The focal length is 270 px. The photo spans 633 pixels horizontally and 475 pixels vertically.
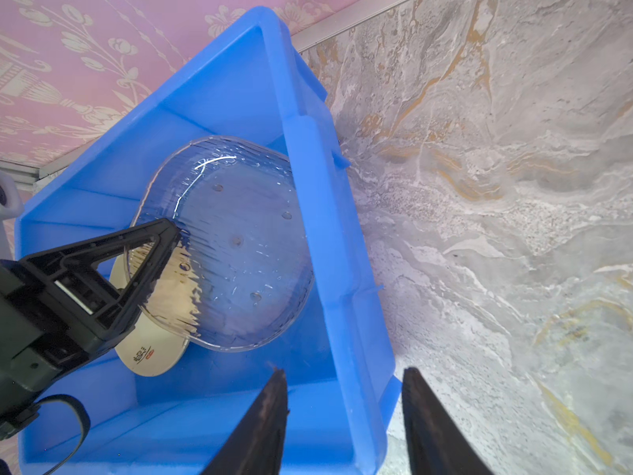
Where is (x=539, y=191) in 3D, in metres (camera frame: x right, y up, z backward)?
(0.148, 0.028, -0.163)

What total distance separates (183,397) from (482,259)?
33.1cm

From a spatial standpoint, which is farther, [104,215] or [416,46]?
[104,215]

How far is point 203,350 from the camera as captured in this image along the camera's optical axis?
0.302 m

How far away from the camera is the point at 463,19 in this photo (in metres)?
0.191

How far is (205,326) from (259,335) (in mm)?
54

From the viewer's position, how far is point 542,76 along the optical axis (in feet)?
0.539

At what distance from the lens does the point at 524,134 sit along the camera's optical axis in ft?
0.552

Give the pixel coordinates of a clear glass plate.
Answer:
(240, 246)

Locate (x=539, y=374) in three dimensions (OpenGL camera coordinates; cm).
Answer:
(14.3, -8.2, -15.8)

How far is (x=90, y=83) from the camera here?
0.362m

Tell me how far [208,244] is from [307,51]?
7.83 inches

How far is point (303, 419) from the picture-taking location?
176mm

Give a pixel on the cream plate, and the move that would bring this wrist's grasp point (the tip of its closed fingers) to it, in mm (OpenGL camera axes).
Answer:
[150, 354], offset (-198, -75, -231)

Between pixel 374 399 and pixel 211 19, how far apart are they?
1.112ft

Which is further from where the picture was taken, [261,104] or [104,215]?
[104,215]

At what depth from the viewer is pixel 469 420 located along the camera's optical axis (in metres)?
0.177

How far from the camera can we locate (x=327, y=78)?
0.250 metres

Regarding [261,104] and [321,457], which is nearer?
[321,457]
